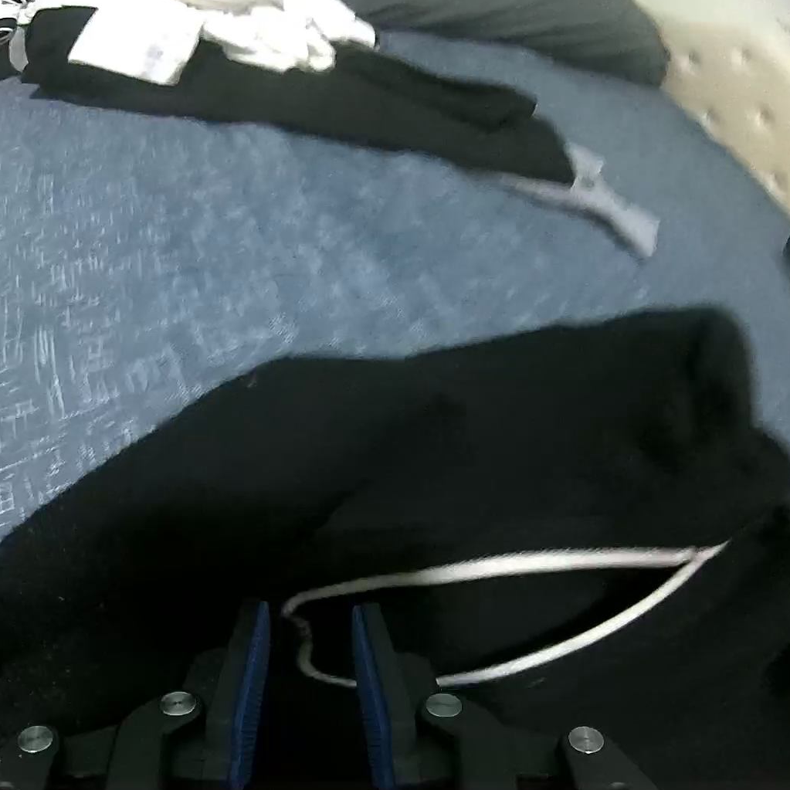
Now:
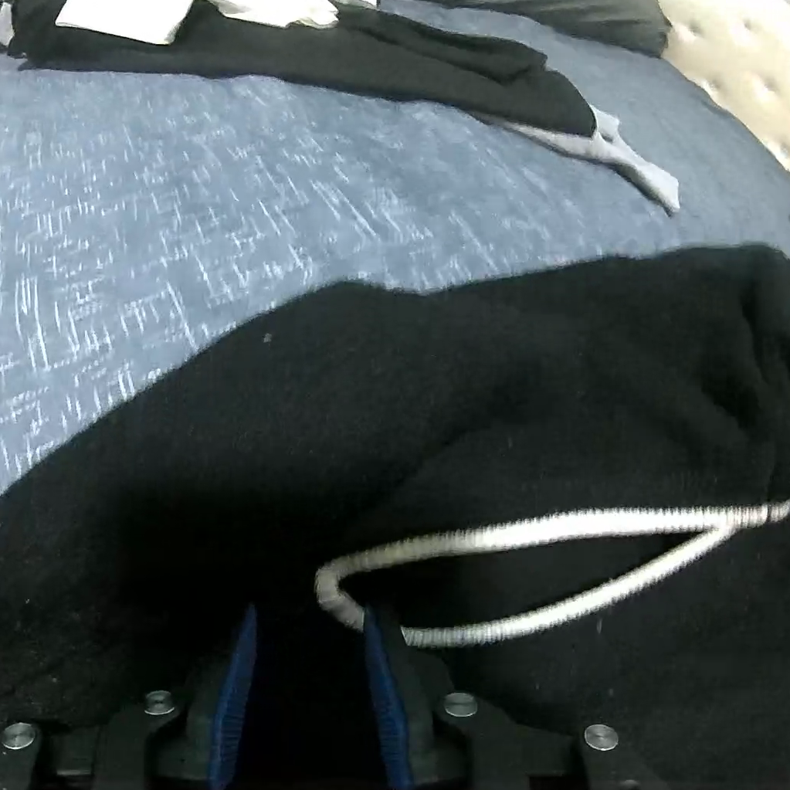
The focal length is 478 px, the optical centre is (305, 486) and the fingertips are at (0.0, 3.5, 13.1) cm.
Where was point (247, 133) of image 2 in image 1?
[242, 190]
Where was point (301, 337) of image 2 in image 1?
[280, 398]
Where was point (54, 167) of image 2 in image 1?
[66, 216]
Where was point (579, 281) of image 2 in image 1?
[525, 349]
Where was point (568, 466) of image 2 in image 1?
[515, 511]
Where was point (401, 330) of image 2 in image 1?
[365, 394]
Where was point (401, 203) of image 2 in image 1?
[376, 265]
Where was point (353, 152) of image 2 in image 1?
[337, 212]
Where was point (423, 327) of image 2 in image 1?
[385, 391]
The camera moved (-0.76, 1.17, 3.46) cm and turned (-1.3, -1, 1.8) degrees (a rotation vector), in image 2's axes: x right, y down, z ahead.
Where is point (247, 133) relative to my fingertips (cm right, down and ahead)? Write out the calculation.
Same point in image 1: (242, 190)
Lens distortion: too large to triangulate
Depth ≈ 21.3 cm
Right of the camera ≈ -3.3 cm
Down from the camera ≈ -19.8 cm
Offset = (right, down, depth) - fingertips = (-3.3, -19.8, 21.3) - (0.0, 3.5, 13.1) = (-3.3, -23.3, 8.2) cm
Is that point where the fingertips would close? no
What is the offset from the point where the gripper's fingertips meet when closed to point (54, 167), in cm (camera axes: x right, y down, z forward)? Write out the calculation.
Same point in image 1: (66, 216)
Lens distortion: too large to triangulate
Depth ≈ 19.2 cm
Right of the camera ≈ -13.8 cm
Down from the camera ≈ -17.5 cm
Offset = (right, down, depth) - fingertips = (-13.8, -17.5, 19.2) - (0.0, 3.5, 13.1) = (-13.8, -21.0, 6.1) cm
Is that point where the fingertips would close? no
